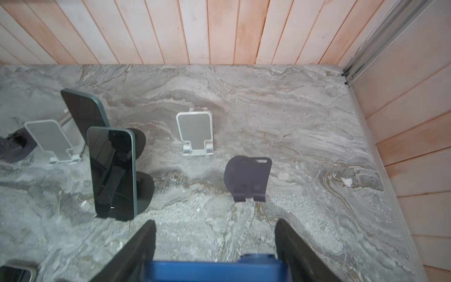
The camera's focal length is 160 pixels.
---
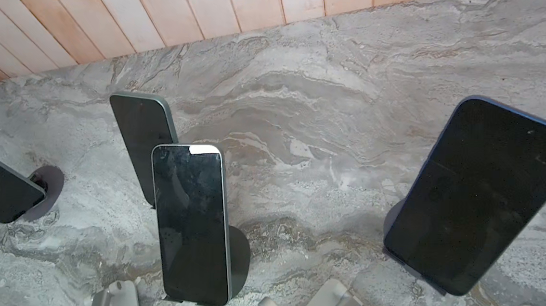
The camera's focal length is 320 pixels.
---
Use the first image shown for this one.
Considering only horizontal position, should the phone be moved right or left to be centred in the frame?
Right
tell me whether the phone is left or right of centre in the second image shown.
Right
